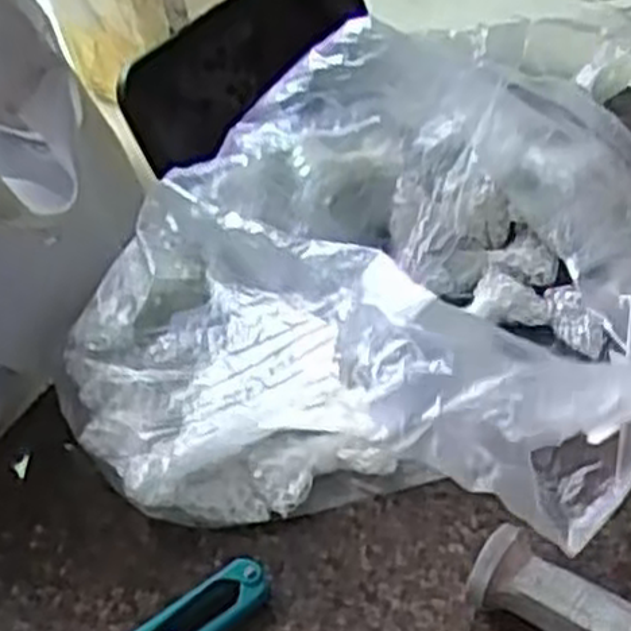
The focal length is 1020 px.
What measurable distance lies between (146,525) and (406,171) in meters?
0.19

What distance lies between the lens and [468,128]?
1.426 ft

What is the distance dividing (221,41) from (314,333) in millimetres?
282

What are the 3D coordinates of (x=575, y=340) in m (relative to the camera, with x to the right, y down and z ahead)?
(0.109, 0.010, 0.421)

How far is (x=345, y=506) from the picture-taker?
1.244 ft

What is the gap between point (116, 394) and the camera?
39.9 cm

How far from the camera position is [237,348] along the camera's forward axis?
39.6 cm

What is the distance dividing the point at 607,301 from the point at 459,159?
88 millimetres

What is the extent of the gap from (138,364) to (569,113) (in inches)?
8.09

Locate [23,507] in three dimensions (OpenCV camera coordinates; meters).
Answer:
(-0.112, 0.075, 0.402)

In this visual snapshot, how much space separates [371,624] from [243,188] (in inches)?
7.48

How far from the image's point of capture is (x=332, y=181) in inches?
17.78

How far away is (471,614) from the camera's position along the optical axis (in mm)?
339

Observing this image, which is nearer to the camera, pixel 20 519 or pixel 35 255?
pixel 20 519

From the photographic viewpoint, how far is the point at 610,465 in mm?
365

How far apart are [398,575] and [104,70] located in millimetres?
371

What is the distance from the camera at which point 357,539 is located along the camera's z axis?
36.9 centimetres

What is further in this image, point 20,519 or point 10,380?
point 10,380

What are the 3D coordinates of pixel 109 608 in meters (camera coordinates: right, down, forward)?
(-0.073, 0.105, 0.364)

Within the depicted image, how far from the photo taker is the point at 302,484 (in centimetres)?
37.8
